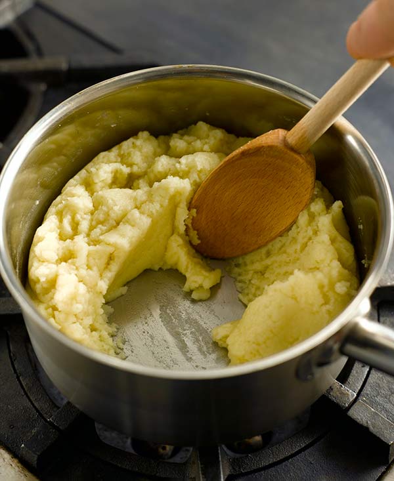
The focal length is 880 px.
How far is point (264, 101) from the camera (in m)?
0.469
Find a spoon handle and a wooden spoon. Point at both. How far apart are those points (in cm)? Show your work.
Spoon handle: at (334, 104), depth ≈ 40.8 cm
Wooden spoon: at (269, 176), depth ≈ 44.9 cm
Gap in the image plane ≈ 4.0 cm
Depth gap = 44.9 − 40.8 = 4.1 cm
Straight-line distance = √(gap in the image plane² + depth gap²) = √(4.0² + 4.1²) = 5.7 cm
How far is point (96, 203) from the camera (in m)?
0.465
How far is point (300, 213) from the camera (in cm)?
46.6
